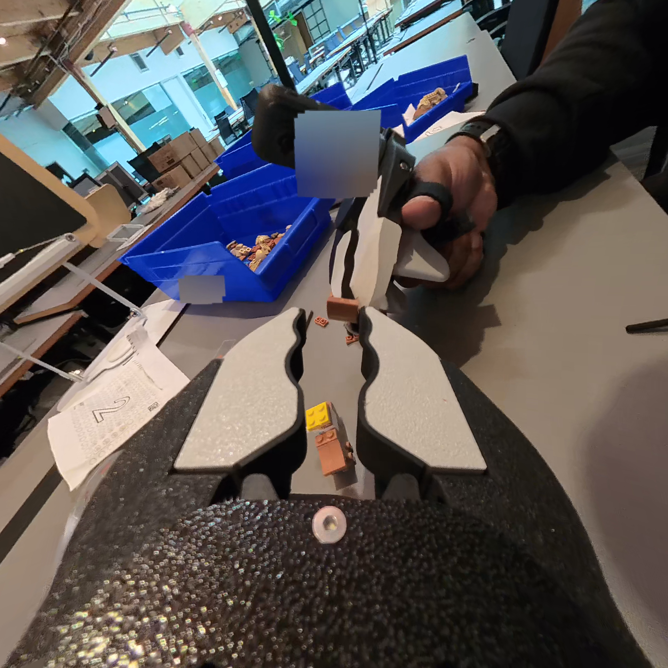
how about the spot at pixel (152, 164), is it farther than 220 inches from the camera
no
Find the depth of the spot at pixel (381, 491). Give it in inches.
6.8 inches
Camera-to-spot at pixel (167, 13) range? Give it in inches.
196.6 inches
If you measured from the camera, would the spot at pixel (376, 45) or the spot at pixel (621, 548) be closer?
the spot at pixel (621, 548)
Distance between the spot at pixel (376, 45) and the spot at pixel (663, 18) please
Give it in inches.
247.9 inches
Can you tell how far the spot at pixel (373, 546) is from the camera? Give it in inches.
1.8 inches
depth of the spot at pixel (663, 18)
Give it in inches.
8.6 inches
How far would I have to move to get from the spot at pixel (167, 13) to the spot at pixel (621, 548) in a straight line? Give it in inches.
322.3 inches
